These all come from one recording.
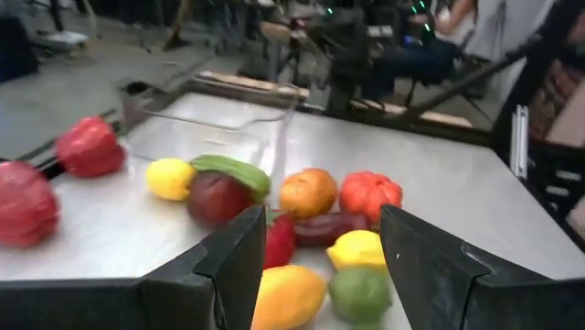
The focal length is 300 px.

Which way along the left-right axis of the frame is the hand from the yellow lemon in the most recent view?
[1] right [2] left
[1]
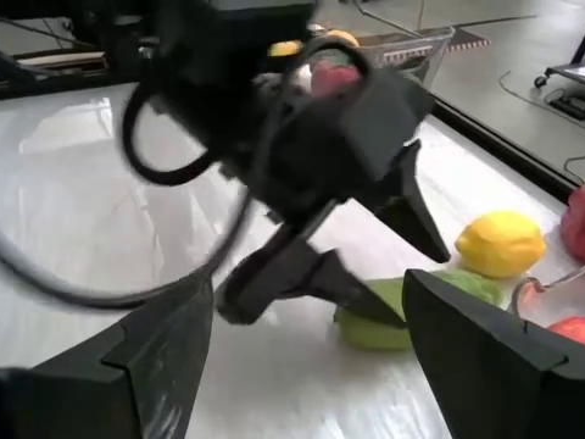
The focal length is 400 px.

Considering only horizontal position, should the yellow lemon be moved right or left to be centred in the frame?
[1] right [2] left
[2]
